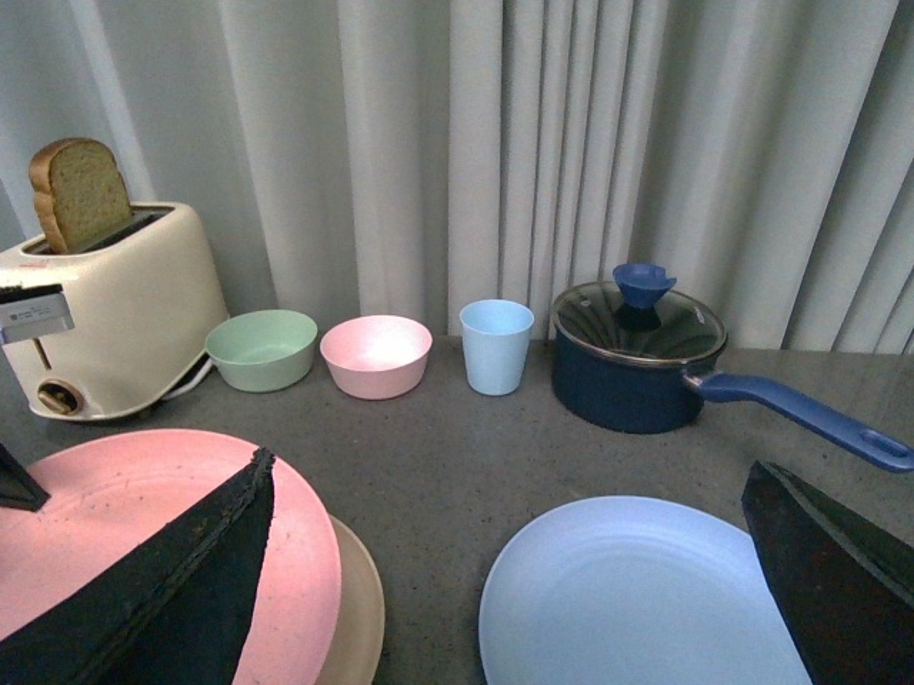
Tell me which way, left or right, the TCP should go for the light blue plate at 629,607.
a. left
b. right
b
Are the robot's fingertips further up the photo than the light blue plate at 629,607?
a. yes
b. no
a
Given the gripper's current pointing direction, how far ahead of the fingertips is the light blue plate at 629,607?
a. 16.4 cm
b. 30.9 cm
a
